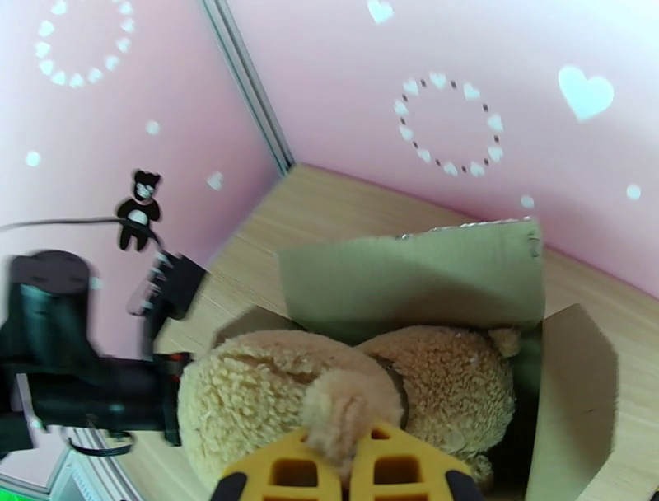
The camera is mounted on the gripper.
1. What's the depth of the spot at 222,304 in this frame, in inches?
~22.1 in.
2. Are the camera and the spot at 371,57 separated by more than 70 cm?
No.
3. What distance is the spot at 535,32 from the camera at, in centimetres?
~25.5 cm.
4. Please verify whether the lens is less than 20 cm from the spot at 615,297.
No.
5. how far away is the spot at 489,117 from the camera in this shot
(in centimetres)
~38.6 cm.
